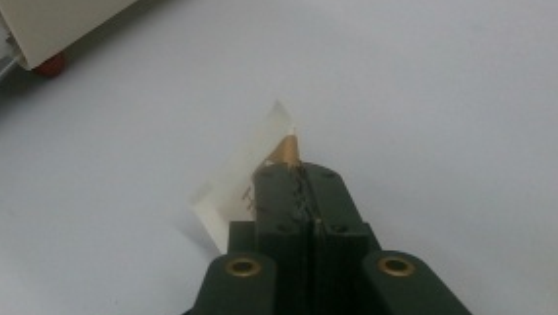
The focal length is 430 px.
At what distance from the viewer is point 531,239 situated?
15.5 centimetres

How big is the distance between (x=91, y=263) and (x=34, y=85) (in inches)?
4.02

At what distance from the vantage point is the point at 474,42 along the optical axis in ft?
0.73

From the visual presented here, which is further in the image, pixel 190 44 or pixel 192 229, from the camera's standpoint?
pixel 190 44

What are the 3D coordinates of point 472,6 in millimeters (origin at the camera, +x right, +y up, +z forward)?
(107, 83, 243)

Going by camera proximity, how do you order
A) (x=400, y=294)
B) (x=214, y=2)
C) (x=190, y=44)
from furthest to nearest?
(x=214, y=2), (x=190, y=44), (x=400, y=294)

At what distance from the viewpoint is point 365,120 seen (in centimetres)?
18.7

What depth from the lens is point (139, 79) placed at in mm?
200

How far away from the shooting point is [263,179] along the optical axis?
10.6 centimetres

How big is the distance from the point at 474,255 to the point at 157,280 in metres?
0.11

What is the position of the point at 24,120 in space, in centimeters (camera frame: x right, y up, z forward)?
(-11.3, 1.7, 18.2)

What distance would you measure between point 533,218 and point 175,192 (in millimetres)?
133

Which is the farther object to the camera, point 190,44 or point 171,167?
point 190,44

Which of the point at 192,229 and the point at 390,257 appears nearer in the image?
the point at 390,257

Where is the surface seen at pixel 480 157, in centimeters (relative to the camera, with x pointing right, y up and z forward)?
(8.1, 0.0, 17.7)

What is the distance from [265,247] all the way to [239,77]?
5.32 inches

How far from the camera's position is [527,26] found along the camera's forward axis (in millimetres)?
233

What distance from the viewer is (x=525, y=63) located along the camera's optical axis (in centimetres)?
21.4

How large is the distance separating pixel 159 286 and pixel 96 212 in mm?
40

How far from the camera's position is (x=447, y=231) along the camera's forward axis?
155 mm

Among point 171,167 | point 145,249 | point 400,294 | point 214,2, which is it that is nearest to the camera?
point 400,294

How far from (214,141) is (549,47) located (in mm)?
176

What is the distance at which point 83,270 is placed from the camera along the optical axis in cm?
14.1
